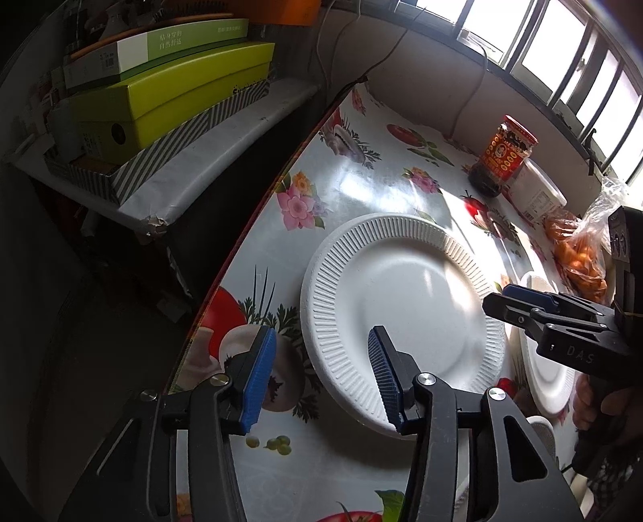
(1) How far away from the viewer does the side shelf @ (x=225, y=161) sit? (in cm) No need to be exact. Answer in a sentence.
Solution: The distance between the lens and the side shelf @ (x=225, y=161) is 24 cm.
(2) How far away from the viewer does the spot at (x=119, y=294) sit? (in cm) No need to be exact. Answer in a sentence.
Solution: The distance between the lens and the spot at (x=119, y=294) is 64 cm.
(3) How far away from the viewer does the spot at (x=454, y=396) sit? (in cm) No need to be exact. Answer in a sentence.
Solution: The distance between the lens and the spot at (x=454, y=396) is 6 cm.
